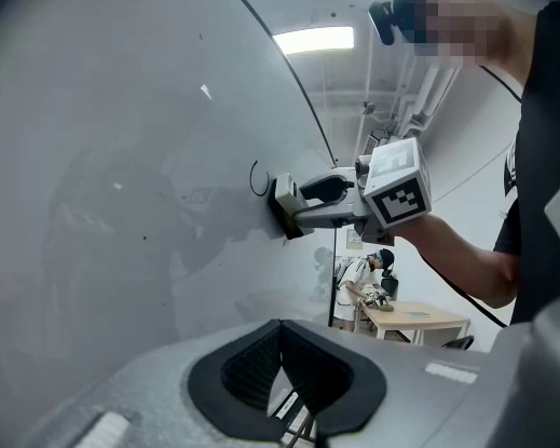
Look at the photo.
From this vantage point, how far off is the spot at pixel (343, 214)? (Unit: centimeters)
21.8
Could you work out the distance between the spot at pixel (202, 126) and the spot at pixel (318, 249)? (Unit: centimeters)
49.4
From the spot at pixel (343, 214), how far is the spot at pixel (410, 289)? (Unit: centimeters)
390.5
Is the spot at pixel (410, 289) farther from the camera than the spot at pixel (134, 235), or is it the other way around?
spot at pixel (410, 289)
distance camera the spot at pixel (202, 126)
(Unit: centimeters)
16.4
